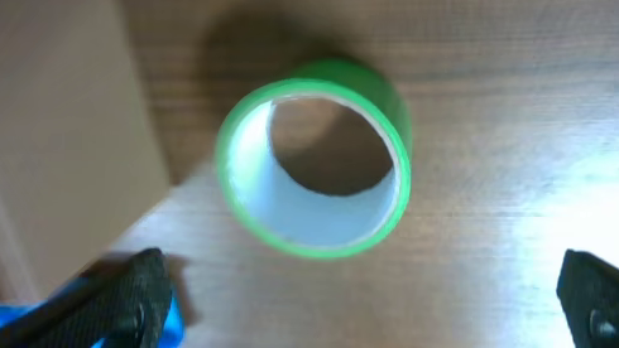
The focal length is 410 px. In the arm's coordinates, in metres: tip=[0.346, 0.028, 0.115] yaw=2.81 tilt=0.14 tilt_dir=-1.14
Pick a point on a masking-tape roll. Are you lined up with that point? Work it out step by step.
Masking-tape roll: pixel (316, 226)
Where the gripper would land: (387, 143)
Error right in the image: about -0.036 m
Error up in the image: about -0.056 m
Image right, in the arm's axes = (cos(yaw), sin(yaw)) = (cos(2.81), sin(2.81)) = (-0.946, 0.326)
Image up, in the arm's axes = (-sin(yaw), cos(yaw)) = (-0.326, -0.946)
Move = error right * image right + error up * image up = -0.036 * (-0.946, 0.326) + (-0.056) * (-0.326, -0.946) = (0.052, 0.041) m
New position = tip + move = (0.346, 0.028) + (0.052, 0.041) = (0.398, 0.069) m
Length of the move = sqrt(0.052^2 + 0.041^2) = 0.066 m
Lined up (within 0.02 m)? 0.066 >= 0.02, so no
